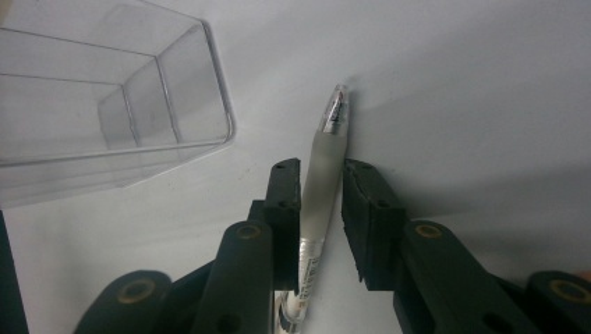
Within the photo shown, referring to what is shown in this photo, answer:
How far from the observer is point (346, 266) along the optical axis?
113mm

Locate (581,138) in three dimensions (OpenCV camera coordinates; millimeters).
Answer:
(68, -7, 72)

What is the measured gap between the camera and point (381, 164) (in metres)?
0.100

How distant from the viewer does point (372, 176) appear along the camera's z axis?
0.090m

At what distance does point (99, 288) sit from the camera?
252mm

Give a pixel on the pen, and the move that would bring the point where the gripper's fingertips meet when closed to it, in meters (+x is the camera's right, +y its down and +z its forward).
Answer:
(321, 202), offset (-0.001, 0.004, -0.020)

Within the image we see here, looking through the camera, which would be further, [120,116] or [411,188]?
[120,116]

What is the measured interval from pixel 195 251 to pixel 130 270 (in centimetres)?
8.5

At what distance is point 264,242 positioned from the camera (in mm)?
63

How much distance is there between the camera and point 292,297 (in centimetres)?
10.8

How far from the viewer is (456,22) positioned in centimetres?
8.3

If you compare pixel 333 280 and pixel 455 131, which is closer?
pixel 455 131

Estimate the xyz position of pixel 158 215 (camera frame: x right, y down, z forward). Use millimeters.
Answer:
(-83, 30, 184)

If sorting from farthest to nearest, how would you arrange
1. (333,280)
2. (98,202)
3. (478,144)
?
1. (98,202)
2. (333,280)
3. (478,144)

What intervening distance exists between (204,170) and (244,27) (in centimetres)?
7.1

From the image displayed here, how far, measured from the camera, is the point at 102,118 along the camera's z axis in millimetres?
207

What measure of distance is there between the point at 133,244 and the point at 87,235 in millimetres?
78

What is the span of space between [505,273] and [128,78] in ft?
0.672
